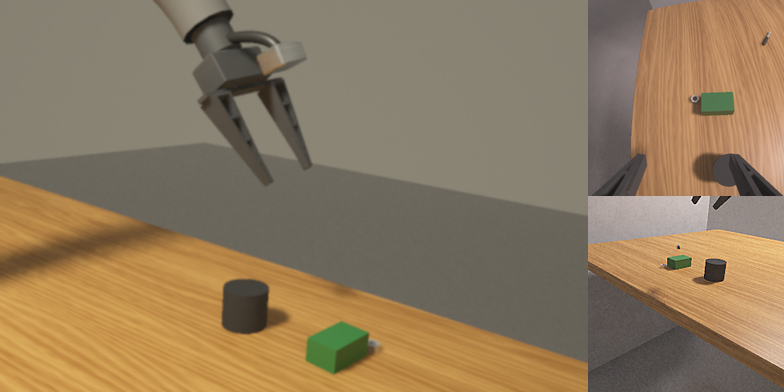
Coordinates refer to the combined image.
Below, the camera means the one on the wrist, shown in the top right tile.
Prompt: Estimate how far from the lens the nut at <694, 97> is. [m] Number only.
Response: 0.329

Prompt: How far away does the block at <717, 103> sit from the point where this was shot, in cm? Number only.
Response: 29.0

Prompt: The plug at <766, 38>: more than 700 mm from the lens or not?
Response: no

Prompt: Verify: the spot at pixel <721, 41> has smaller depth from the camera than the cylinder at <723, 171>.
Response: no

